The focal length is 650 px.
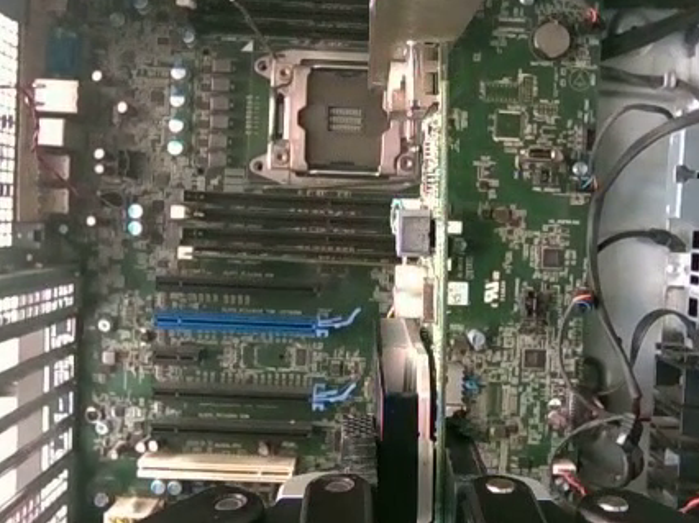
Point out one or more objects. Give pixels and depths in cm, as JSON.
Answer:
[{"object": "gpu", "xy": [411, 379], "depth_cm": 13.8}, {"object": "CPU socket", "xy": [330, 118], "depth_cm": 35.8}, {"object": "motherboard", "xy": [512, 164], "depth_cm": 36.0}]

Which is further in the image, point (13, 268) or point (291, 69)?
point (291, 69)

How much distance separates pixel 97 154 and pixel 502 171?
0.222 meters

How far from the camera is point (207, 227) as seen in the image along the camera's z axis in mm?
361

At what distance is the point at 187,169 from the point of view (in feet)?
1.191

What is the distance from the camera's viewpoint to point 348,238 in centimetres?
36.1

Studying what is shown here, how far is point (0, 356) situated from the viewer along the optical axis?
29.0 centimetres

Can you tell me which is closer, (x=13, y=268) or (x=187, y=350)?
(x=13, y=268)

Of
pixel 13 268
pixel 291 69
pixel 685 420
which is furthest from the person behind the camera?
pixel 291 69

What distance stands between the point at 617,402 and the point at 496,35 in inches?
8.76

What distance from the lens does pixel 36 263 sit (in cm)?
34.1

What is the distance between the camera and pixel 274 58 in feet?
1.165

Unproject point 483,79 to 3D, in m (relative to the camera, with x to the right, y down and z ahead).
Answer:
(0.075, -0.103, 0.357)

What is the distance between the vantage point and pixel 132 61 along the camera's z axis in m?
0.360

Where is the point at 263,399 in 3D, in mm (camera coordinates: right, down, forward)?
(-48, 77, 370)

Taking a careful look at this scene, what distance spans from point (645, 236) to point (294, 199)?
20.5 centimetres

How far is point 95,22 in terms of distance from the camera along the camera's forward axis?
359 millimetres

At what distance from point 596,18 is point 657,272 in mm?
152
